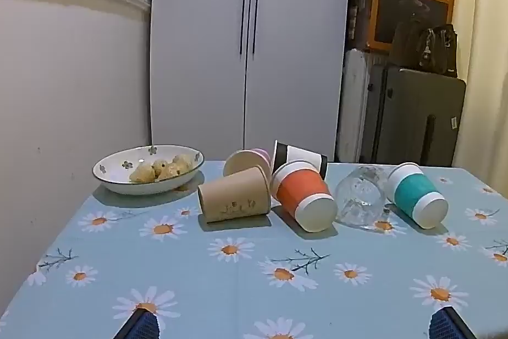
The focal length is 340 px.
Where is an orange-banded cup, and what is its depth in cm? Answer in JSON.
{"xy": [299, 185], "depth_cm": 45.1}
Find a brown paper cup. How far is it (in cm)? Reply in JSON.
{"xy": [235, 195], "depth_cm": 43.7}
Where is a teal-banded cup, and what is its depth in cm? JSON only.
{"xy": [409, 190], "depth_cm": 48.6}
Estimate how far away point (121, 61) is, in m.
1.195
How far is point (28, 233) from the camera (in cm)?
63.3
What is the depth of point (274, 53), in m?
1.597
